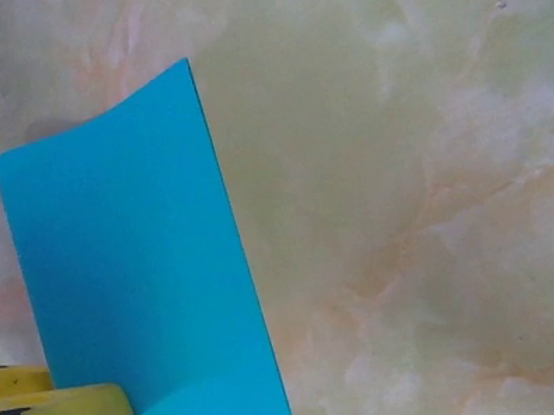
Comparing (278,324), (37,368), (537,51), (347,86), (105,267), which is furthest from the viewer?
(37,368)

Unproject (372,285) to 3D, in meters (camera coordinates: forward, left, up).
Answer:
(0.116, -0.021, -0.017)

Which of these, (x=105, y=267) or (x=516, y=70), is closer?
(x=516, y=70)

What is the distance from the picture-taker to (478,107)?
9.5cm

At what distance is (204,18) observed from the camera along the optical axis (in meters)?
0.137

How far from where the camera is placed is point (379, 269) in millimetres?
114

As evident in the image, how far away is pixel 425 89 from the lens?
10.2 centimetres

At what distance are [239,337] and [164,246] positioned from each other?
0.036 m

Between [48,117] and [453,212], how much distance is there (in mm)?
148

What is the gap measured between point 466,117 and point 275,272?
2.36 inches

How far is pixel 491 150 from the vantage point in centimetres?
9.5

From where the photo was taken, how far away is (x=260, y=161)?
0.433 ft

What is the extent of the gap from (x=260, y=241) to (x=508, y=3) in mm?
76

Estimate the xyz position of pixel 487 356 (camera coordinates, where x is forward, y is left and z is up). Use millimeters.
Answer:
(101, -40, -29)

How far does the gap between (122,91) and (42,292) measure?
0.099 m

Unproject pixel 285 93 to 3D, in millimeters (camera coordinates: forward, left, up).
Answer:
(124, -2, 25)

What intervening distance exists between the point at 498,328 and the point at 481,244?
16 mm

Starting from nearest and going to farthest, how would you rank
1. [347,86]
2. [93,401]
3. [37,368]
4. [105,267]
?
[347,86]
[93,401]
[105,267]
[37,368]

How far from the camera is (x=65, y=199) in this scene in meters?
0.195

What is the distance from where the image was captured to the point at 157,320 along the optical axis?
0.170 metres

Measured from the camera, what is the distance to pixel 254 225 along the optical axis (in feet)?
0.448

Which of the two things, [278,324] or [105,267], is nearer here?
[278,324]
